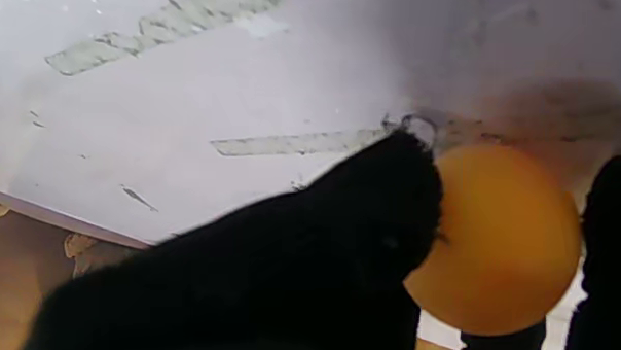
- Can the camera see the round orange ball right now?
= Yes.
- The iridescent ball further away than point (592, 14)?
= No iridescent ball in this image.
